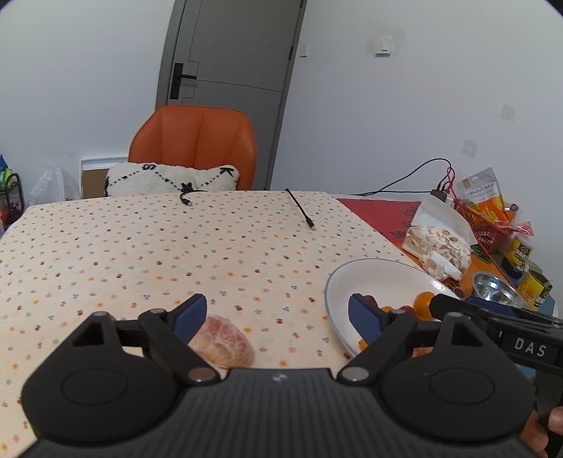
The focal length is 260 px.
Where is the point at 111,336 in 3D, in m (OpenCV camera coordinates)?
(-0.055, 0.033, 0.069)

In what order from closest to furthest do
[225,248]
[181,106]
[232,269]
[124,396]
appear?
[124,396] < [232,269] < [225,248] < [181,106]

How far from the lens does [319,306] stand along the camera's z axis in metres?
0.302

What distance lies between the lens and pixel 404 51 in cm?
83.2

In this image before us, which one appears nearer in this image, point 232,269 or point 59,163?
point 232,269

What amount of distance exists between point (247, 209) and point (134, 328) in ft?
1.408

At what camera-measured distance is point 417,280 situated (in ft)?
1.076

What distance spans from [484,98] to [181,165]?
1133 mm

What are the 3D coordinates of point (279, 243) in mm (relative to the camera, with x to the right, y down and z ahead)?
(1, 12, 411)

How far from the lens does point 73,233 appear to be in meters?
0.318

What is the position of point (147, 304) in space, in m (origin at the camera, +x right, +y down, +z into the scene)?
(-0.141, 0.074, 0.249)

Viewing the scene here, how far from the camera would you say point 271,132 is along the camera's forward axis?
181.3 centimetres

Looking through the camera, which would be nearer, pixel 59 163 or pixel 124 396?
pixel 124 396

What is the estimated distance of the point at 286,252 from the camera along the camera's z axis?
39.4 cm

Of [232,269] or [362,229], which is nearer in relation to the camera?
[232,269]

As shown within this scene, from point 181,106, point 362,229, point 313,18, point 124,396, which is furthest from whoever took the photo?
point 313,18

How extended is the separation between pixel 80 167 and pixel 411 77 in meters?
1.860

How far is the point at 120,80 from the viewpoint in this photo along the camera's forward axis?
116.0 cm

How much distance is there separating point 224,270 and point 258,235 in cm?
10.7

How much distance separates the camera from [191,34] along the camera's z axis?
1194 mm

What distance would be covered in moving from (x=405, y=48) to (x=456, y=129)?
17.65 inches

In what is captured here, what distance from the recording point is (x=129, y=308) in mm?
236

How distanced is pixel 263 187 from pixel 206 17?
4.409ft
